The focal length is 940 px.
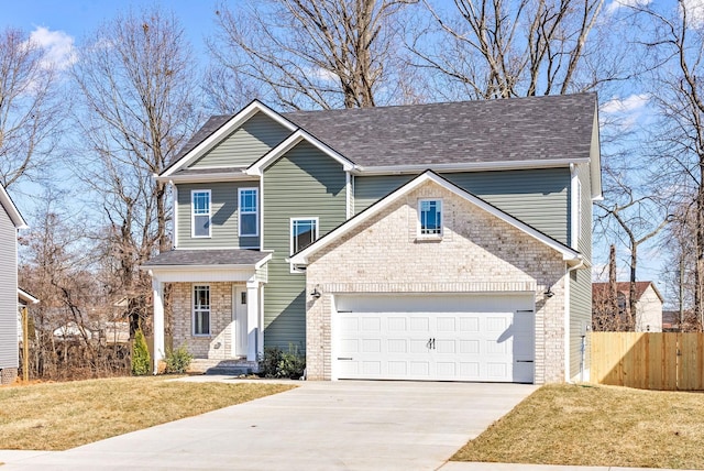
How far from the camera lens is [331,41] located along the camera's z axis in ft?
141

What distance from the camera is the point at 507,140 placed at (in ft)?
92.7

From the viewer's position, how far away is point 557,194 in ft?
88.2

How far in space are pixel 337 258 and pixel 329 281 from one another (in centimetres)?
66

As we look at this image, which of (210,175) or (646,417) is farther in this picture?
(210,175)

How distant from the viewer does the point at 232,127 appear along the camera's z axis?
30.3 metres

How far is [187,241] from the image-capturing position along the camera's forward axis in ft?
100

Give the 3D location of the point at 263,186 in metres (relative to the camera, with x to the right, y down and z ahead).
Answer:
(-2.77, -1.53, 29.36)

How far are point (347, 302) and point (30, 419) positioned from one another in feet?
33.1

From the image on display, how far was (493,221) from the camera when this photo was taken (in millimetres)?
24219

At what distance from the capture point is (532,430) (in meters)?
15.4

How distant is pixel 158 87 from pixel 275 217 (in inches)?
619

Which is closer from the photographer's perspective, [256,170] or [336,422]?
[336,422]

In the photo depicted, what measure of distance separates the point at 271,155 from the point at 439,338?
8.15 m

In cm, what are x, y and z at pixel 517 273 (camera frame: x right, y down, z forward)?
(424, 97, 2409)

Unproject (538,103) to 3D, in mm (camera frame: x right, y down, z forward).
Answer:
(5993, -4225, 30219)

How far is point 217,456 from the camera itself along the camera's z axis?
13.5 metres

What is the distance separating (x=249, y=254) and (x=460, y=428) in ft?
47.2

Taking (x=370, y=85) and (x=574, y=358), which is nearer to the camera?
(x=574, y=358)

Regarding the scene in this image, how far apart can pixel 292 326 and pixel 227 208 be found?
4.51m

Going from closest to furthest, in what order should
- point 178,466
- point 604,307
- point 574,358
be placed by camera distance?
point 178,466, point 574,358, point 604,307

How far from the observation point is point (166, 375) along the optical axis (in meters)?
28.2

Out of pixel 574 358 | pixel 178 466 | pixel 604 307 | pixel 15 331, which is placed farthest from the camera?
pixel 604 307
